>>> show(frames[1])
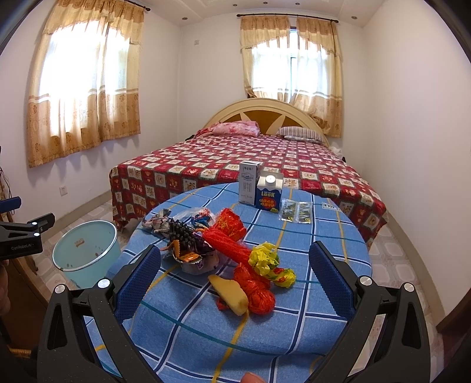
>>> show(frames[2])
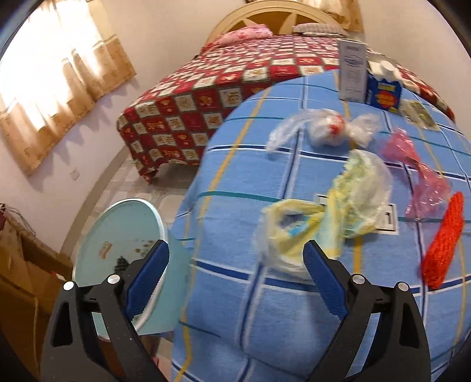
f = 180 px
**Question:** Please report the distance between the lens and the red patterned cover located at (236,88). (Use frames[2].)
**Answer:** 57 cm

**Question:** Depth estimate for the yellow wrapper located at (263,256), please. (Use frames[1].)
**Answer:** 26 cm

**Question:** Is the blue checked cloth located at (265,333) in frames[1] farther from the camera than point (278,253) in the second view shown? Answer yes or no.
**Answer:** Yes

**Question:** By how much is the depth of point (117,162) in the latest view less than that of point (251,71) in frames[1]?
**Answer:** 76 cm

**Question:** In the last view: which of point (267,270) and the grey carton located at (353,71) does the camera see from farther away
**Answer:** The grey carton located at (353,71)

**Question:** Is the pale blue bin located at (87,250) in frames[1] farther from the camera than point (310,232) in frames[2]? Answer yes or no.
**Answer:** Yes

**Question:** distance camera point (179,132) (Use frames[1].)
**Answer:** 308 cm

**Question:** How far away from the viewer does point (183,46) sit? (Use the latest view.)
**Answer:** 197 cm

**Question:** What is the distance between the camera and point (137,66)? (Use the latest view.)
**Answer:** 156 cm

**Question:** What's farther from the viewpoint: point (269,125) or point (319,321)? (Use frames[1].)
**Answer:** Point (269,125)

